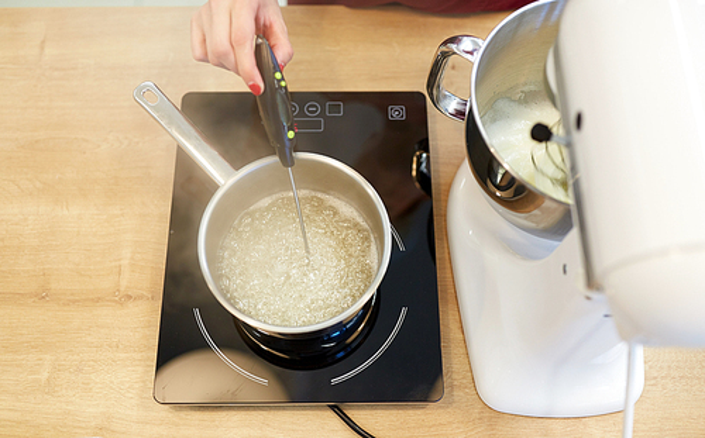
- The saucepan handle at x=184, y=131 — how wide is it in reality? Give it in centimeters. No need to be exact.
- Roughly 2 centimetres.
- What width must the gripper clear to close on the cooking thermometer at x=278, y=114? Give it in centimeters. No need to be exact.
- Roughly 3 centimetres.
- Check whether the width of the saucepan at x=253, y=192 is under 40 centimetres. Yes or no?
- Yes.
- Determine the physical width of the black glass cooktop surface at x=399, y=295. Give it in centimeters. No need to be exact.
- Roughly 28 centimetres.
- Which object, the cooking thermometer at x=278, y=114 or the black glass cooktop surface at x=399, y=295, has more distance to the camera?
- The black glass cooktop surface.
